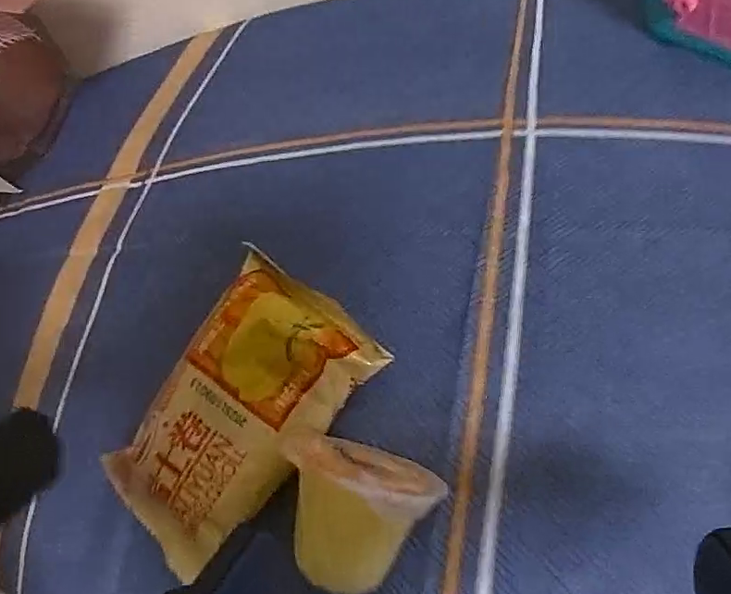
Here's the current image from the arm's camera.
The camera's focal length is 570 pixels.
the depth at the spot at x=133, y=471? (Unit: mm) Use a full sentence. The camera sees the spot at x=133, y=471 at a depth of 164 millimetres.
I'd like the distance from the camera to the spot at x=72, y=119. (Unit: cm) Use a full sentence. The depth of the spot at x=72, y=119 is 39 centimetres.
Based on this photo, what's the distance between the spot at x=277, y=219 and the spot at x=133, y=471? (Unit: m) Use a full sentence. The actual distance between the spot at x=277, y=219 and the spot at x=133, y=471 is close to 0.12 metres.
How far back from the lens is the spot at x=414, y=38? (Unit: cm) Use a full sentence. The spot at x=414, y=38 is at a depth of 29 centimetres.
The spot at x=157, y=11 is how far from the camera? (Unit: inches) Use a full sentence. The spot at x=157, y=11 has a depth from the camera of 15 inches.
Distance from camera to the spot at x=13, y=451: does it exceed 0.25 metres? no
